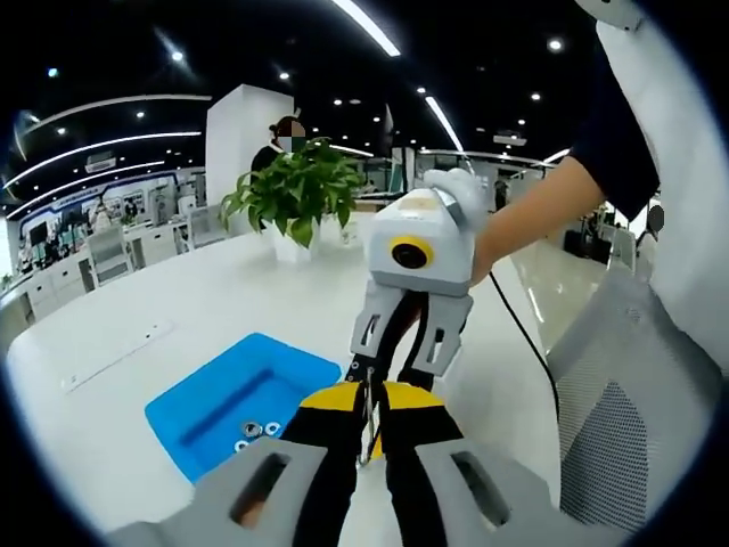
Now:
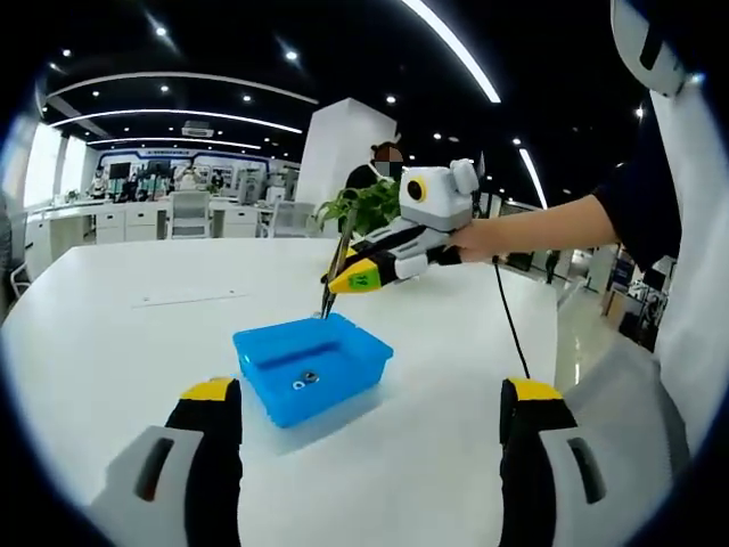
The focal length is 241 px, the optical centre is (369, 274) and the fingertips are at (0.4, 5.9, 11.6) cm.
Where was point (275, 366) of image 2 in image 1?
[204, 431]
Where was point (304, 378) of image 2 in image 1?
[245, 435]
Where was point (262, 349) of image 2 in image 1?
[182, 415]
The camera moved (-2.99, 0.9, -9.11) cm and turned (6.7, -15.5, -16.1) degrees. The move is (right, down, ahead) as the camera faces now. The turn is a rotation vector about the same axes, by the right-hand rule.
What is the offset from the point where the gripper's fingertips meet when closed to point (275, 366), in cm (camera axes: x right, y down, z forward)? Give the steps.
In image 1: (204, 431)
Lens distortion: too large to triangulate
Depth ≈ 28.3 cm
Right of the camera ≈ -12.4 cm
Down from the camera ≈ 12.1 cm
Offset = (right, down, depth) - fingertips = (-12.4, 12.1, 28.3) - (0.4, 5.9, 11.6) = (-12.8, 6.2, 16.7) cm
Between the fingers? no
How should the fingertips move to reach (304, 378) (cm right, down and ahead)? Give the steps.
In image 1: (245, 435)
Lens distortion: too large to triangulate
Depth ≈ 27.2 cm
Right of the camera ≈ -8.1 cm
Down from the camera ≈ 13.0 cm
Offset = (right, down, depth) - fingertips = (-8.1, 13.0, 27.2) - (0.4, 5.9, 11.6) = (-8.5, 7.1, 15.6) cm
Between the fingers? no
